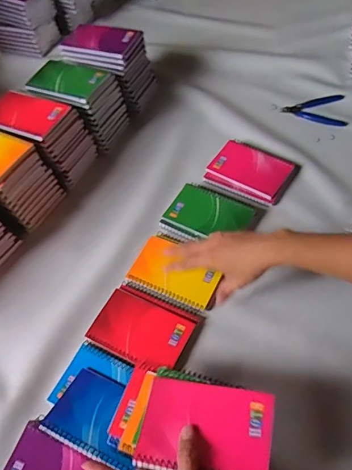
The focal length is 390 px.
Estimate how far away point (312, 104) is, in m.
0.770
